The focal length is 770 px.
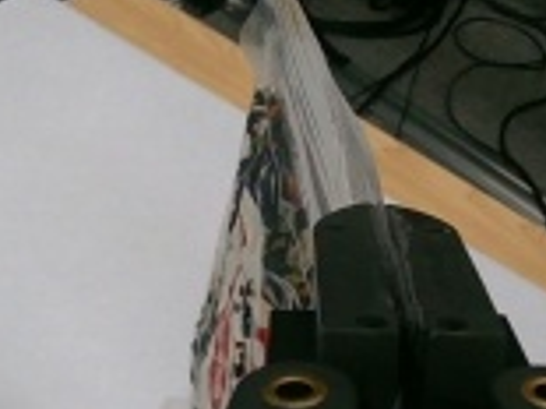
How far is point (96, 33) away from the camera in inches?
25.02

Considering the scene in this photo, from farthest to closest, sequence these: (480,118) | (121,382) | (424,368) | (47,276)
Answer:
(480,118), (47,276), (121,382), (424,368)

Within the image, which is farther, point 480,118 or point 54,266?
point 480,118

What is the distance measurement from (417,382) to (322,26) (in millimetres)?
1664

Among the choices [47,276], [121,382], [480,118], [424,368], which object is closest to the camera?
[424,368]

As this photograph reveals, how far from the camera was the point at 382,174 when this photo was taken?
56.5 centimetres

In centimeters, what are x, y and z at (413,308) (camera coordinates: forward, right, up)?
(8.5, 1.6, -1.2)

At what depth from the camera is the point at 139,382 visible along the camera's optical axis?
428 mm

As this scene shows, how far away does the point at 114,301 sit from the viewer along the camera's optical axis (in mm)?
465

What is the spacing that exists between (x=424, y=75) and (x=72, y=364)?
1.304 meters

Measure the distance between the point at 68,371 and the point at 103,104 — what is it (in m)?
0.224

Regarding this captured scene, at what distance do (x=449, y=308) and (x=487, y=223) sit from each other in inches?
18.49

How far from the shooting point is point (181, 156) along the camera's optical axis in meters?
0.546

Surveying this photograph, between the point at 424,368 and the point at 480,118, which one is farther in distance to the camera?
the point at 480,118

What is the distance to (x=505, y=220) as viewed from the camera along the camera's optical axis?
53.9 centimetres

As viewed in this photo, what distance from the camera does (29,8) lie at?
2.141 ft

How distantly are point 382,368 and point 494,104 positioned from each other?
5.127 feet

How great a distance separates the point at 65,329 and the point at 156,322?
0.053 m

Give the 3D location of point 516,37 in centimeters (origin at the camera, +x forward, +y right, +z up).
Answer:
(171.3, 54.7, 37.5)

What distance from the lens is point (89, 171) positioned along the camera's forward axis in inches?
21.03

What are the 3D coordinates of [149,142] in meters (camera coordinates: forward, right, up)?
(0.555, -0.087, 0.043)

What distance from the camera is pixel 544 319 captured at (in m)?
0.462

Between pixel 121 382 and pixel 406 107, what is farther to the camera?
pixel 406 107
